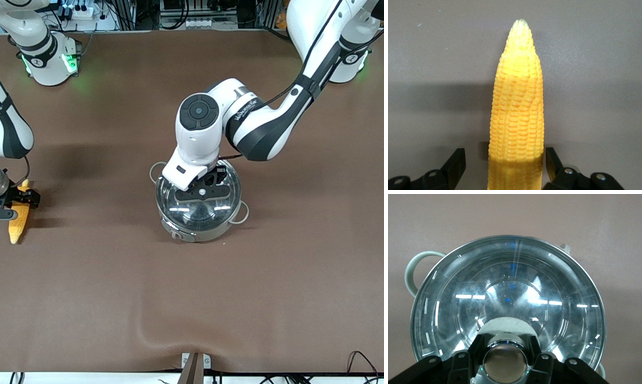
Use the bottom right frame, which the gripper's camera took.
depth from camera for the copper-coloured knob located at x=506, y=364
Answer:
135 mm
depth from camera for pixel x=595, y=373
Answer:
97 mm
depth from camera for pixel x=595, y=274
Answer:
311 mm
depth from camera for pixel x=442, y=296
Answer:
204 mm
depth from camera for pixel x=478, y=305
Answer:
247 mm
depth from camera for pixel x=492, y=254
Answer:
197 mm
